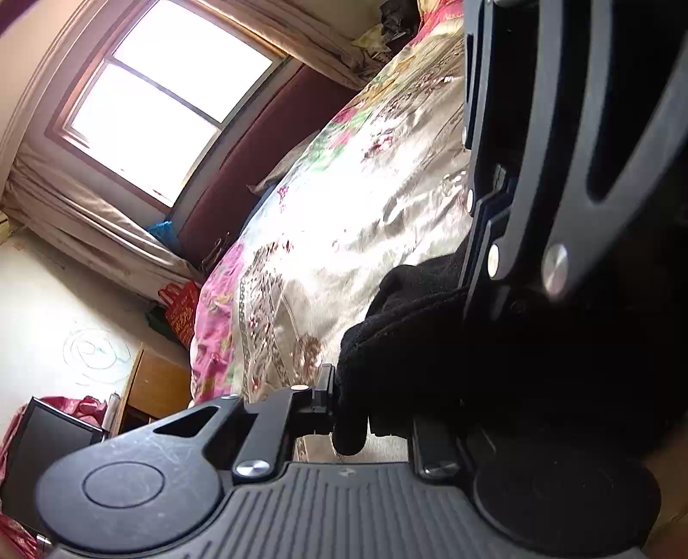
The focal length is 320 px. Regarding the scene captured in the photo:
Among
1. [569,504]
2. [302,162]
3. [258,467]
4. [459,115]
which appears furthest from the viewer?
[302,162]

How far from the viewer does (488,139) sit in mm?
70

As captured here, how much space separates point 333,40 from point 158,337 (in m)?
2.438

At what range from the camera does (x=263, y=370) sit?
1.469 feet

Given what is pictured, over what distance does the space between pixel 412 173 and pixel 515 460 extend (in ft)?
1.340

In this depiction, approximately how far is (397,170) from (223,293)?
0.660 meters

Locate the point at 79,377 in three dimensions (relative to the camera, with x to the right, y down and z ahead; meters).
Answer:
(-1.426, 0.429, 1.217)

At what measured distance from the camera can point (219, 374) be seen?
2.066ft

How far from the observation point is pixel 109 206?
5.708 ft

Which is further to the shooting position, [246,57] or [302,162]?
[246,57]

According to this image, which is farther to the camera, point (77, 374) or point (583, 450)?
point (77, 374)

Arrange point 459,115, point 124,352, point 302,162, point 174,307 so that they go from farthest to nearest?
point 174,307 > point 124,352 > point 302,162 > point 459,115

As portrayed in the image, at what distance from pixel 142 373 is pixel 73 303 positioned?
1.116 meters

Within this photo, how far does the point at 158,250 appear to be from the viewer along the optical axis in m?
1.884

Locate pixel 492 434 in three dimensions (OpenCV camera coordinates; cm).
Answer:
(3.7, 3.5, 7.0)

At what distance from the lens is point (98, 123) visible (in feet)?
5.220

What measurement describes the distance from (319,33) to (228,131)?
93.8cm

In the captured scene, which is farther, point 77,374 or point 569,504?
point 77,374

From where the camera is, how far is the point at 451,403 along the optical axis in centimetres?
8.9

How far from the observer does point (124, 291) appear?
2016mm

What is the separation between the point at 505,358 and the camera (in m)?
0.082

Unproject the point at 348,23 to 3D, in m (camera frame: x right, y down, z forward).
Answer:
(0.003, -1.955, 1.657)

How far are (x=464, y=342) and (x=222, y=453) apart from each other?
0.072 meters
